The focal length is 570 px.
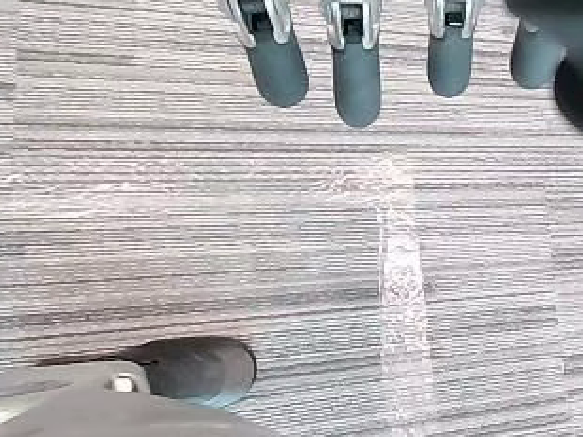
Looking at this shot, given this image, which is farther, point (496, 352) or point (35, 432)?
point (496, 352)

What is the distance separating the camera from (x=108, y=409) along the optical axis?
0.741 feet

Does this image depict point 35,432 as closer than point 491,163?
Yes

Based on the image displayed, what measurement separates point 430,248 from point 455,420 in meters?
0.174

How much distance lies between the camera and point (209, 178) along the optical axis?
555 millimetres

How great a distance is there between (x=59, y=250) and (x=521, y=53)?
1.589 feet

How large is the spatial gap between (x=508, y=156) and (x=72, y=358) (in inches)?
17.99

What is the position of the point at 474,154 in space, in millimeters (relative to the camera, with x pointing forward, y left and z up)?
(589, -197, 70)

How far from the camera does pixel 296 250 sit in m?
0.559

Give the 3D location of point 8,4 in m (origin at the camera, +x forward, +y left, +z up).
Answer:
(0.552, 0.242, 0.190)

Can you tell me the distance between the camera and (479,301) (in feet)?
1.895

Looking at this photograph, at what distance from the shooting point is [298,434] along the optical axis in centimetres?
54.9

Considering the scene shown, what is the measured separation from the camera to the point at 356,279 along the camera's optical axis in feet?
1.849

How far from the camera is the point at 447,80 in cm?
17.9

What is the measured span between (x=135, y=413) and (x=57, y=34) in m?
0.432

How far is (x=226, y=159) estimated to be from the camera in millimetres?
558

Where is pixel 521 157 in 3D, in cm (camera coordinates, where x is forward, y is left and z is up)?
(59.5, -25.4, 6.7)

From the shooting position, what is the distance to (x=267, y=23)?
0.149 meters

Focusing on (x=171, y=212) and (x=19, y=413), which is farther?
(x=171, y=212)

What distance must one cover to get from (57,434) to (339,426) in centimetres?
38.9

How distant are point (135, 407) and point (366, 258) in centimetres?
36.5
